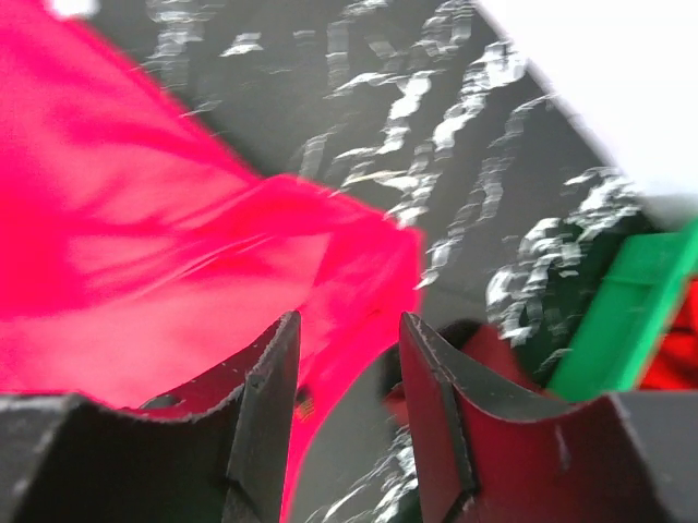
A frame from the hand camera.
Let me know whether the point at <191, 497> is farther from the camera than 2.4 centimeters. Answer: Yes.
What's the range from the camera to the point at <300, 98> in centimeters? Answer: 24.4
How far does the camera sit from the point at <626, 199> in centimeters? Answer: 33.8
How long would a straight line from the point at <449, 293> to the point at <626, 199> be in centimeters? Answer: 17.6
